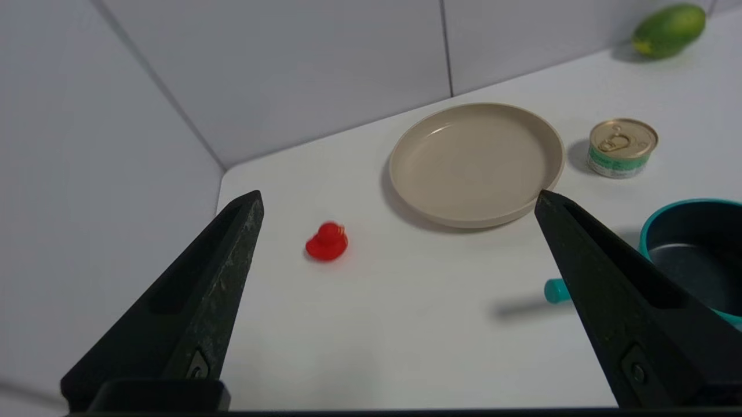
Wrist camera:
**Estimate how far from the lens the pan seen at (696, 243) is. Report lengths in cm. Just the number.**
34.9

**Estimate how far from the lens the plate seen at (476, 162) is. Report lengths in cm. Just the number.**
48.8

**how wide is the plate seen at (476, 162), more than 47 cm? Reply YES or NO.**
NO

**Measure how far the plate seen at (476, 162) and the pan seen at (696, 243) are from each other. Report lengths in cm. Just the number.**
23.7

